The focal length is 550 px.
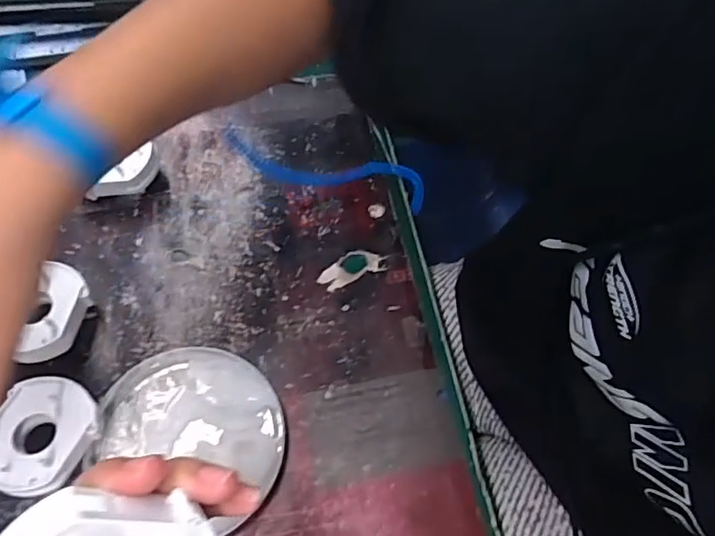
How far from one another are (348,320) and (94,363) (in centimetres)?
19.1

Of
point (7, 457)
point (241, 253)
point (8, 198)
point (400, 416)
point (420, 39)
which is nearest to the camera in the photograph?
point (8, 198)

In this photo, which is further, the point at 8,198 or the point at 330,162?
the point at 330,162

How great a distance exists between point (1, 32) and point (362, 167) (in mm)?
373

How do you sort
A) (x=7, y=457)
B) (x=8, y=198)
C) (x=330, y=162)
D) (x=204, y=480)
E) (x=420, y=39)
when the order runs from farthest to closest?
(x=330, y=162) > (x=7, y=457) > (x=420, y=39) > (x=8, y=198) > (x=204, y=480)

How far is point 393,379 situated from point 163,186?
25.8 centimetres

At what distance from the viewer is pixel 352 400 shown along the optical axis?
406 mm

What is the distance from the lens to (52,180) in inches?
9.33

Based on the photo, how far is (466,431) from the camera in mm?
405

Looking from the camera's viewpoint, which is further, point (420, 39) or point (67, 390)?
point (67, 390)

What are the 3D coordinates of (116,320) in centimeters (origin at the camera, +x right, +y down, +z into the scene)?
(-18.4, 4.0, 41.8)

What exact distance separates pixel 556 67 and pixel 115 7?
0.45 meters

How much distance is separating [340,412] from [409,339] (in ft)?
0.26

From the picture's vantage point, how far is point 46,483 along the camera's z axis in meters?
0.34

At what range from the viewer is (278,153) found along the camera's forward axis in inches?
19.60

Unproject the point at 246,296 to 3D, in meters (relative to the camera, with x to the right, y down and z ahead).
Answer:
(-0.089, 0.023, 0.435)

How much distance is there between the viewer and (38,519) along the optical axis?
0.17m

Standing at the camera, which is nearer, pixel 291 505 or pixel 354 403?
pixel 291 505

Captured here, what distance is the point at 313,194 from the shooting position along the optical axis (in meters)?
0.48

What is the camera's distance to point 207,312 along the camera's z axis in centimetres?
42.8

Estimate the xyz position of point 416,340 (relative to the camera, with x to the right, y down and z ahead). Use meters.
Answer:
(0.046, 0.057, 0.430)

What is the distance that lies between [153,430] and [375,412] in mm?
159

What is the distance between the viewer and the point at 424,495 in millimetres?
383
